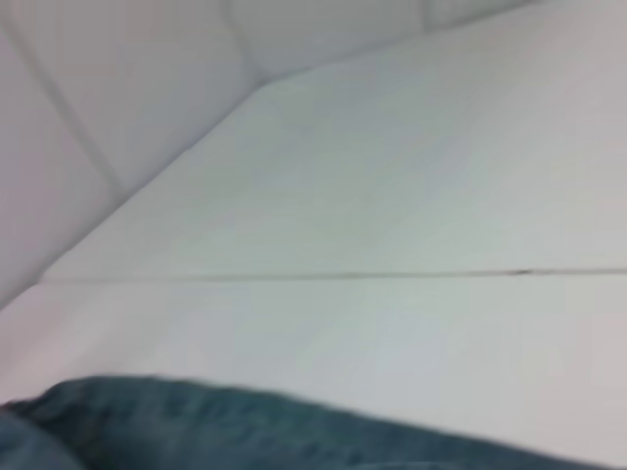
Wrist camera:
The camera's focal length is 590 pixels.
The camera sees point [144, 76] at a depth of 1.002 m.
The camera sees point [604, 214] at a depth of 0.412 m.
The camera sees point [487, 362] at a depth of 0.353 m.
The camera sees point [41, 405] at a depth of 0.544 m.
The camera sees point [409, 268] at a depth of 0.462 m.
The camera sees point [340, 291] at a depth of 0.487 m.
